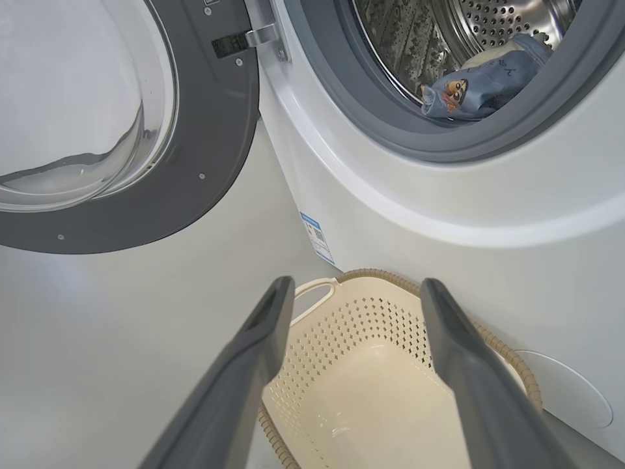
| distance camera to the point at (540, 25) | 390 millimetres |
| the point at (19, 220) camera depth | 407 millimetres |
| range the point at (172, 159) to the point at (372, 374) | 394 millimetres |
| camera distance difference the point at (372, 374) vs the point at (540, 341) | 186 millimetres |
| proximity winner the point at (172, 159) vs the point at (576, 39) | the point at (576, 39) |
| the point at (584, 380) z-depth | 240 millimetres |
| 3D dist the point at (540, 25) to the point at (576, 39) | 354 millimetres |
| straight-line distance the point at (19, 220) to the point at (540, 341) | 588 millimetres |
